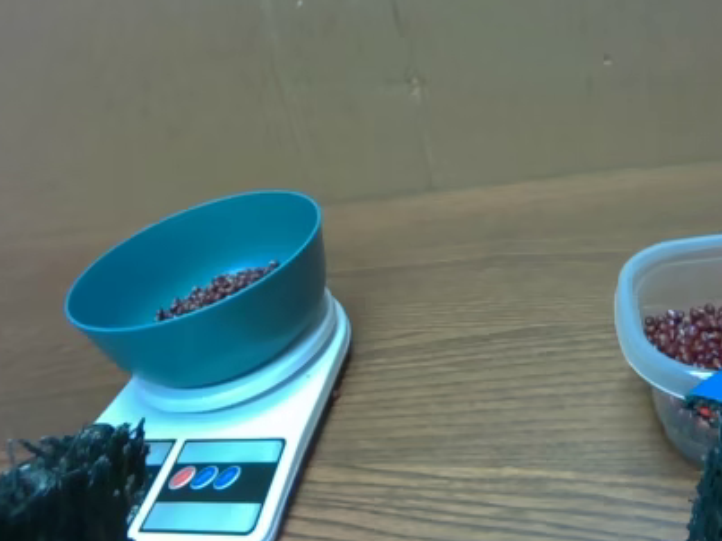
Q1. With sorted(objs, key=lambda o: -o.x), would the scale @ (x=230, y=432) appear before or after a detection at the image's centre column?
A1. After

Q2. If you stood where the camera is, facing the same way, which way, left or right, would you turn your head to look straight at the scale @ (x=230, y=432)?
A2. Left

